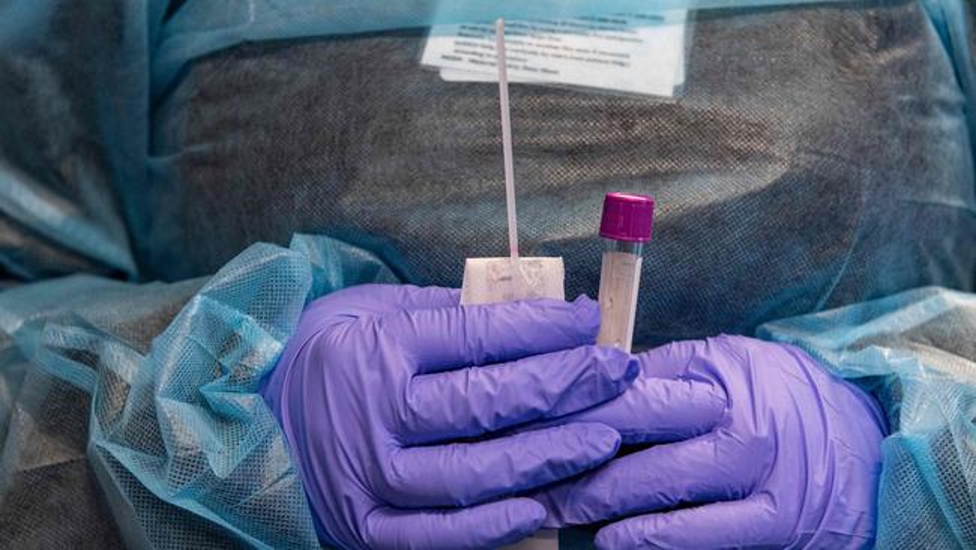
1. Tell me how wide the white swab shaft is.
0.1 inches.
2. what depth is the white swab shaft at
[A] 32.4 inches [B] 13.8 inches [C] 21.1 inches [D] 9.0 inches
[C] 21.1 inches
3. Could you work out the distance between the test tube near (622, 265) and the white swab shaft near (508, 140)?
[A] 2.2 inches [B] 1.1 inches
[A] 2.2 inches
